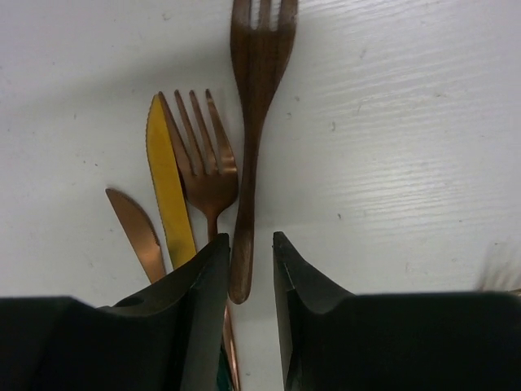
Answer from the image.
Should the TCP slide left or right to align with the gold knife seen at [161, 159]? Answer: left
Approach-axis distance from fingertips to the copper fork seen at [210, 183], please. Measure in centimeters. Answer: 2.2
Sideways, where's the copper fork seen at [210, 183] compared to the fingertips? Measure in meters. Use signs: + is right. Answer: -0.019
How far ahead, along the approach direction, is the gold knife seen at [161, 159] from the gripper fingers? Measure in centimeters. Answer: 2.9
